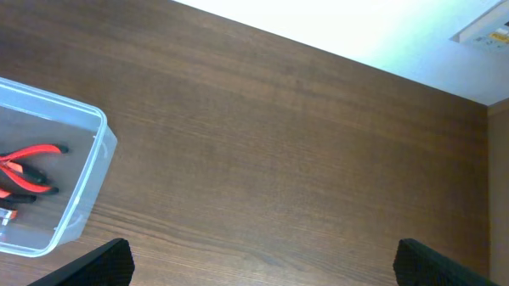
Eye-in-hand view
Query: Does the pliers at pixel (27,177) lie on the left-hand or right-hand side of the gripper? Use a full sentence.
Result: To grasp the pliers at pixel (27,177), the jaws have to slide left.
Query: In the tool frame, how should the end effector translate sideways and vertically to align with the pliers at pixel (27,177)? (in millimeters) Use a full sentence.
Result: Aligning the claw with the pliers at pixel (27,177) in gripper coordinates takes 327 mm left and 120 mm down.
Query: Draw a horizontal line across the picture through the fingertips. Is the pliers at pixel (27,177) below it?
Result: No.
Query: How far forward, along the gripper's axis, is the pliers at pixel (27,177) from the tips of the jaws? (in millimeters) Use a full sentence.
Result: Only counting the approach direction, the pliers at pixel (27,177) is forward of the fingertip plane by 259 mm.
